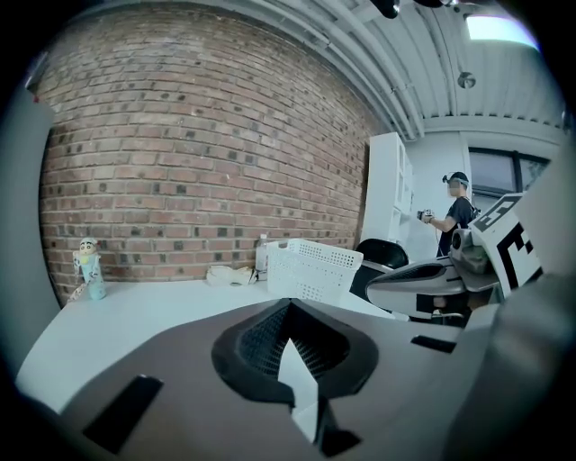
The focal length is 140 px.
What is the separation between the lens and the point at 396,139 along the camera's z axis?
2.720ft

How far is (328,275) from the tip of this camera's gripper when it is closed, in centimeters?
32.1

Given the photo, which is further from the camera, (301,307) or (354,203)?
(354,203)

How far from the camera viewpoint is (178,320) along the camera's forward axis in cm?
30.5

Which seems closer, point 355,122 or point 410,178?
point 355,122

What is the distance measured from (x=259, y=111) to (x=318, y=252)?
78.4cm

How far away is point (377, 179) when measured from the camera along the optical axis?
3.268 feet

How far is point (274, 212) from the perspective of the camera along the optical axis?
27.91 inches

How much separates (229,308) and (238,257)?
272 millimetres

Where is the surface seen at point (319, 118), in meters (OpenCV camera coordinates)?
(0.213, -0.774, 0.749)

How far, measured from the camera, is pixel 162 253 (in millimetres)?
450

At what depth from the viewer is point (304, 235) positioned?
33.68 inches

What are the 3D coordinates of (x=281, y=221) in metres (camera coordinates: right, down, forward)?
(-0.040, -0.058, 0.744)

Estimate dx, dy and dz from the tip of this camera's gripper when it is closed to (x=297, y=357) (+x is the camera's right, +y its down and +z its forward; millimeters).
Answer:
(15, 264, 163)

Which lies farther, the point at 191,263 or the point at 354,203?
the point at 354,203

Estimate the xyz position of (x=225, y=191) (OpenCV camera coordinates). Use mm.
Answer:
(-279, -183, 558)

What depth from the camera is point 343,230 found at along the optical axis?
1.078 meters

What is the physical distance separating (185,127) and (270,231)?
0.633 metres

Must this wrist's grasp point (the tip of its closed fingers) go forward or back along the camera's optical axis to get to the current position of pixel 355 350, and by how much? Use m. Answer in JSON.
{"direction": "back", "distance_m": 0.068}

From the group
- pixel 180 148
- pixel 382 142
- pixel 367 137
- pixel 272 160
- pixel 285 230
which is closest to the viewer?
pixel 180 148

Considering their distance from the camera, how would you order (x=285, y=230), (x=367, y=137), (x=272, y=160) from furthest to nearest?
(x=367, y=137) → (x=285, y=230) → (x=272, y=160)

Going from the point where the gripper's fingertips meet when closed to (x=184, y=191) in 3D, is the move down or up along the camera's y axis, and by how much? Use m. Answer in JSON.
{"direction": "up", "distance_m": 0.222}

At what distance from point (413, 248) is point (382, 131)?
1.664m

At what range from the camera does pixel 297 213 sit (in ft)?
2.601

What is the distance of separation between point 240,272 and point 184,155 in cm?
55.8

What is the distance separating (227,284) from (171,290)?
239 millimetres

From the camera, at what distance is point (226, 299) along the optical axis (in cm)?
46.2
